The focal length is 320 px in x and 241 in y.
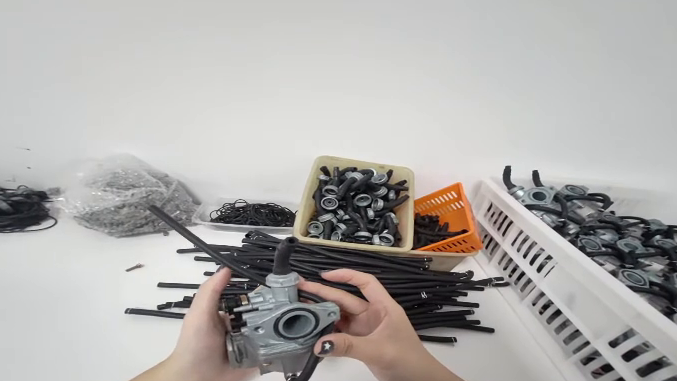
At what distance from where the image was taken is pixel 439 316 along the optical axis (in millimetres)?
340

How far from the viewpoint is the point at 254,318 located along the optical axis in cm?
17.9

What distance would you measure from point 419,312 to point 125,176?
1.448 ft

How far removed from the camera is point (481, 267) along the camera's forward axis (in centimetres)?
45.0

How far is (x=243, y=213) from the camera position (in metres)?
0.497

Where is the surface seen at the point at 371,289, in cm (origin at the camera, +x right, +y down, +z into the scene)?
(2.6, 10.4, 23.6)

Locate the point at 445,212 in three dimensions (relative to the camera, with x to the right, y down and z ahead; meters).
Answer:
(0.174, 0.049, 0.508)

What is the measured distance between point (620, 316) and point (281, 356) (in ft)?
0.959

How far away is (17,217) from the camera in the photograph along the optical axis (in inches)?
17.60

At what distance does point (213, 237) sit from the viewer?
0.461 meters

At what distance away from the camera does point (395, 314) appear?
22.1 centimetres

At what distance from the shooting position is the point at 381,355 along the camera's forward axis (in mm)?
183

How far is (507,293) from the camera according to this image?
39.2 cm

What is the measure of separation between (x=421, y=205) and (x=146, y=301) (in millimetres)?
414

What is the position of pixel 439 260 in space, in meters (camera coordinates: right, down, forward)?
(0.139, 0.125, 0.411)

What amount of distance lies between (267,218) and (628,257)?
0.518 meters

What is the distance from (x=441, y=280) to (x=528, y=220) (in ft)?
0.473

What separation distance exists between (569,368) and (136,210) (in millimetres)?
560
